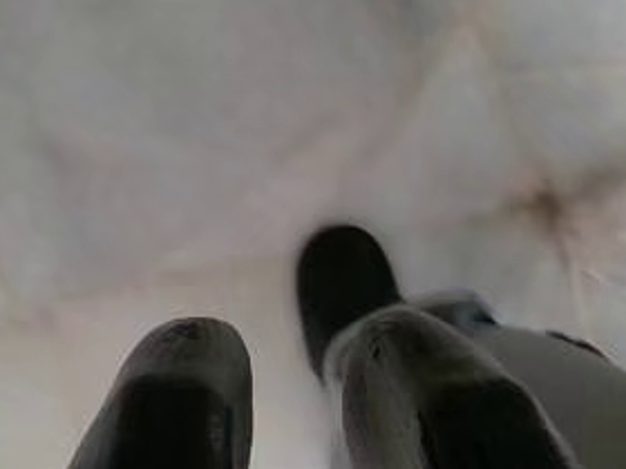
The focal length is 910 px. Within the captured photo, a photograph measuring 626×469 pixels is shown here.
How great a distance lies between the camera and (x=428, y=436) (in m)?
0.071

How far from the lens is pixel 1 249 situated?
0.661m

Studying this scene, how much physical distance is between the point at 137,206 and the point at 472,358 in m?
0.596

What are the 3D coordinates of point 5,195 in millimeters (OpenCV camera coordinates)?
(-229, -29, 662)

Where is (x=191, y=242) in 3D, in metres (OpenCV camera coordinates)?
(-0.089, 0.006, 0.659)

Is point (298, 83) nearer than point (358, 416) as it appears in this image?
No

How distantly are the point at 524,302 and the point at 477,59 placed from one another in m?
0.177

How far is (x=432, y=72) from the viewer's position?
666mm

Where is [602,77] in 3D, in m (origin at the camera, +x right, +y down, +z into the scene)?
(0.204, -0.111, 0.669)

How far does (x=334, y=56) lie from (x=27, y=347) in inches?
12.20

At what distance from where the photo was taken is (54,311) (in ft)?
2.160

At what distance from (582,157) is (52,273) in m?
0.391

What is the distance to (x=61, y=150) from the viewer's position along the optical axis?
663 mm

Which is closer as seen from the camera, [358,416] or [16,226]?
[358,416]

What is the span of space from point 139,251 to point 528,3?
33.0 centimetres

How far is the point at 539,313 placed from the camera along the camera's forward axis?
0.658 meters

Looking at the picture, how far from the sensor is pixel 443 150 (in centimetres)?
66.3

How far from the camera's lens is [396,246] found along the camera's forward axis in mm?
659

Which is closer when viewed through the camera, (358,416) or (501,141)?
(358,416)

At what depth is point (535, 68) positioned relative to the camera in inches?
26.30

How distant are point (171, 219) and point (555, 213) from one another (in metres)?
0.275
